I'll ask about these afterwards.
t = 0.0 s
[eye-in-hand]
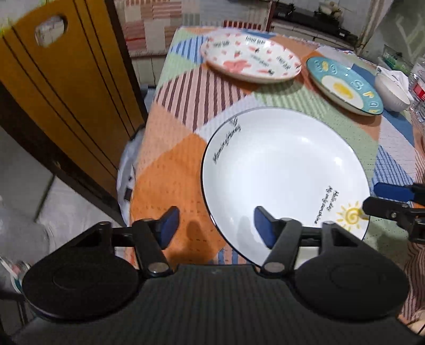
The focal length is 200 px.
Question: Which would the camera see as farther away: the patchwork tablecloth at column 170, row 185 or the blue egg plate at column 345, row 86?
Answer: blue egg plate

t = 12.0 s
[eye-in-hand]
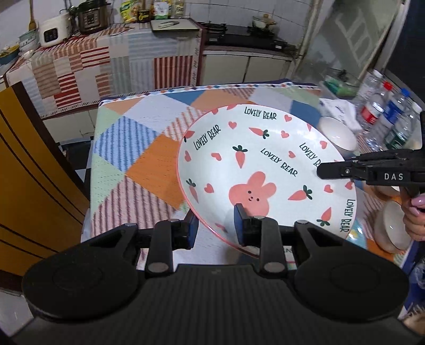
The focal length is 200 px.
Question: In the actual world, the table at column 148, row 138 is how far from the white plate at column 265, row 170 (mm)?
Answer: 283

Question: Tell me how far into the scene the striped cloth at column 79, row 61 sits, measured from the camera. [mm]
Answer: 848

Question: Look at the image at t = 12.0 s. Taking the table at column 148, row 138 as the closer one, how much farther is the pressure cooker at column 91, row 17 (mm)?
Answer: 401

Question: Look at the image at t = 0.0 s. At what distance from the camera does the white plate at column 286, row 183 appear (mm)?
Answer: 215

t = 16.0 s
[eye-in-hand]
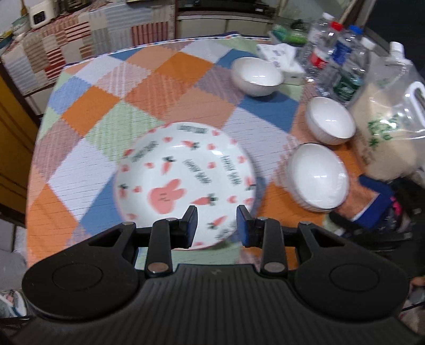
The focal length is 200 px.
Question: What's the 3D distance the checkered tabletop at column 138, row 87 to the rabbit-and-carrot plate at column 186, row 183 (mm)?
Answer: 285

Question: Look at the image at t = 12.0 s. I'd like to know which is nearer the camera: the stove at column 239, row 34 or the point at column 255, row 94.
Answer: point at column 255, row 94

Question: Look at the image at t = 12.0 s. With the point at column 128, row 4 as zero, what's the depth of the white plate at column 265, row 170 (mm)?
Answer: -767

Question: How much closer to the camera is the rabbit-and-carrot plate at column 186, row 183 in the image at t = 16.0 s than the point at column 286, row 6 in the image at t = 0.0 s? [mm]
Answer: 775

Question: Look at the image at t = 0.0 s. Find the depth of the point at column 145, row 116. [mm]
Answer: 638

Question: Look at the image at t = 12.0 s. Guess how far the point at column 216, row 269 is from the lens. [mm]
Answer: 61

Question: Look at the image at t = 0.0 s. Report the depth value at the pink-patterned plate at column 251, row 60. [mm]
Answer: 364

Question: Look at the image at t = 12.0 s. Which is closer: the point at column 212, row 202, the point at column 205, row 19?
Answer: point at column 212, row 202

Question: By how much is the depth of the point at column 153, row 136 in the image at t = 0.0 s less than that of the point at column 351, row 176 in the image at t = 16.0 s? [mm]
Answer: 112

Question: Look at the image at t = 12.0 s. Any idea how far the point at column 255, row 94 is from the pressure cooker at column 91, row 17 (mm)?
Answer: 1183

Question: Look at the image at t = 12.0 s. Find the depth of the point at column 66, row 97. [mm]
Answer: 968

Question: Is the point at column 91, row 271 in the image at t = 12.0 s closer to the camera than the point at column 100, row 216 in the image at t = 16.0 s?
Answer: Yes.

